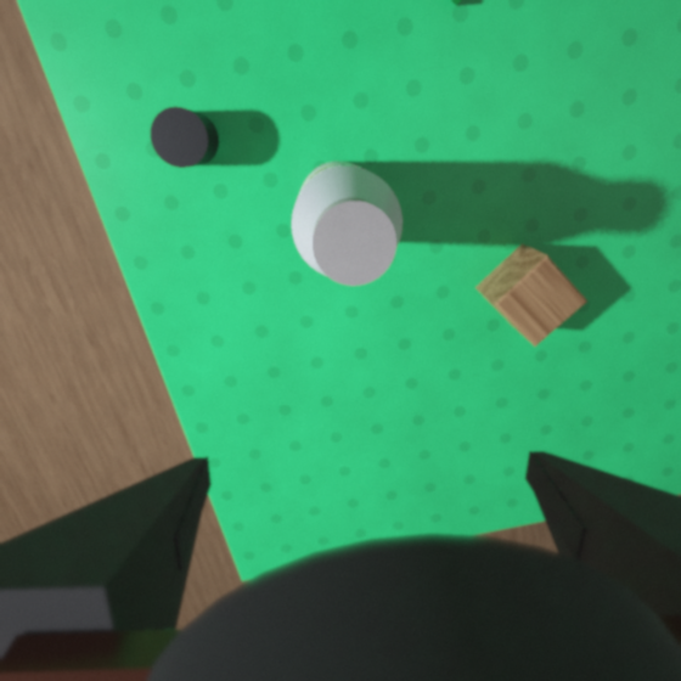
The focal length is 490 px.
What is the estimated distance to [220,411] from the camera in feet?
1.202

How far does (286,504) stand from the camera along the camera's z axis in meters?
0.400

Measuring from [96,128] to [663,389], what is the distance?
1.421 feet

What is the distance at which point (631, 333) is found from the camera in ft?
1.173

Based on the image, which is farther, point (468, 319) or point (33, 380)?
point (33, 380)

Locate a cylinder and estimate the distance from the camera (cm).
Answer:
[184,138], 26.7 cm

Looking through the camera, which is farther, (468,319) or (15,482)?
(15,482)

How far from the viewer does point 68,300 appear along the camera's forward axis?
1109 mm

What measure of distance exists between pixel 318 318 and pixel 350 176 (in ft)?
0.498

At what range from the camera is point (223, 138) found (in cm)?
29.9

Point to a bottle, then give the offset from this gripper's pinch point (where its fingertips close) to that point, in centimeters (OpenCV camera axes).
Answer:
[347,225], offset (-0.4, -7.0, 5.8)

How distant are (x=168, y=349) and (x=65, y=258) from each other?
2.923 ft

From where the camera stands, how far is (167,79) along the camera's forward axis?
28.6cm

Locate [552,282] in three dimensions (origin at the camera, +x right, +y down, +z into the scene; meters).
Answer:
(0.128, -0.035, 0.297)

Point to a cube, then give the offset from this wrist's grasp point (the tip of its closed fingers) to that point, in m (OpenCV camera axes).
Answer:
[532,293], offset (0.110, -0.058, 0.186)

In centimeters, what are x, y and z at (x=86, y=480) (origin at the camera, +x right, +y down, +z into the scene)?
(-66.2, 36.7, 128.4)

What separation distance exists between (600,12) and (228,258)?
264 millimetres

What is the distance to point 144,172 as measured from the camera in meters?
0.304

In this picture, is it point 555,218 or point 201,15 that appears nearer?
point 201,15

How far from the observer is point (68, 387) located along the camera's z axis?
1186 mm
